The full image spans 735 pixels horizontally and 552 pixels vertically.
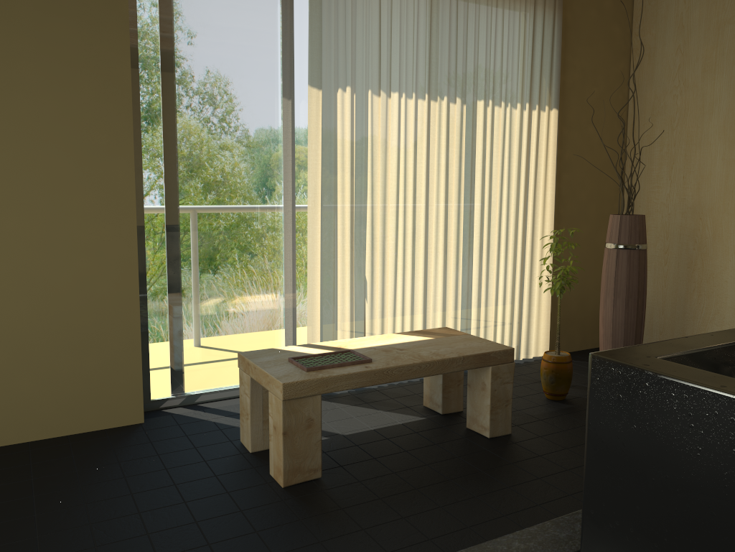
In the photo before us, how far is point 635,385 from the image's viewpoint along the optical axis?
1276 millimetres

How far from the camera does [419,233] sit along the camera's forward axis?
11.9ft

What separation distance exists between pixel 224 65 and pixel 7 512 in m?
2.18

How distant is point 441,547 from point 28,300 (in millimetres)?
1981

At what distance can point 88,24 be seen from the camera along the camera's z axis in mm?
2733

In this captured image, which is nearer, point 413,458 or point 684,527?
point 684,527

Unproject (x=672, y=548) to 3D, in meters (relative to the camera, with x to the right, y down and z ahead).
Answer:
(0.59, 0.54, 1.22)

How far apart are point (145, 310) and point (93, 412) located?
526mm

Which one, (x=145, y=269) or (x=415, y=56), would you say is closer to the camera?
(x=145, y=269)

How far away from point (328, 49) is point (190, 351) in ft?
5.57

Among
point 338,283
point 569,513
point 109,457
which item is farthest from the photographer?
point 338,283

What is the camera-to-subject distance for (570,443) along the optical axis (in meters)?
2.79

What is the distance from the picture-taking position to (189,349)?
10.7ft

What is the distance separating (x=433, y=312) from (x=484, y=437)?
103 cm

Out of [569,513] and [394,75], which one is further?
[394,75]

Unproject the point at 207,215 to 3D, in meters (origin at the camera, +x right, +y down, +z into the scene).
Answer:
(-0.81, -0.26, 3.24)

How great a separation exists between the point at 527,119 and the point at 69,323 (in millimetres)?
2828

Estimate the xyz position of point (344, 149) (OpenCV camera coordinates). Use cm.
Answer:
(-12, -61, 334)

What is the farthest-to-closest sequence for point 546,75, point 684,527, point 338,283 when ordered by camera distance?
1. point 546,75
2. point 338,283
3. point 684,527

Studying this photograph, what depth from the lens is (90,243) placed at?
2.83 m

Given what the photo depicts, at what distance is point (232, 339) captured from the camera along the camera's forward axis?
3374 mm

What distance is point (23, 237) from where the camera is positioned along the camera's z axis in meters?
2.69

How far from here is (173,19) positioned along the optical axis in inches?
121
